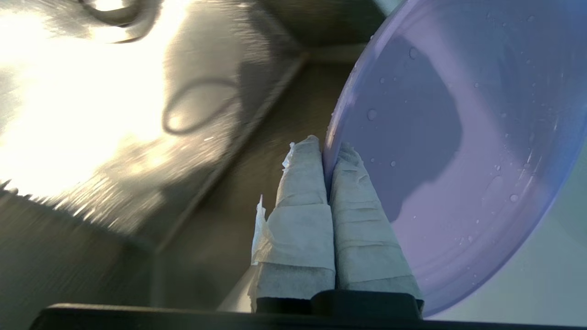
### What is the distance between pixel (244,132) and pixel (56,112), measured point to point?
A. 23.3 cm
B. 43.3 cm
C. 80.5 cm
A

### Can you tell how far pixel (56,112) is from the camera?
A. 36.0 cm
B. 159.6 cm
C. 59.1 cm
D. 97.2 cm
A

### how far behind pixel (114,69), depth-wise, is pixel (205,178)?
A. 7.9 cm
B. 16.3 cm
A

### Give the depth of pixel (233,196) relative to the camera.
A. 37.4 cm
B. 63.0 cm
A

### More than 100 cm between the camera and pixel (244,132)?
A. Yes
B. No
B

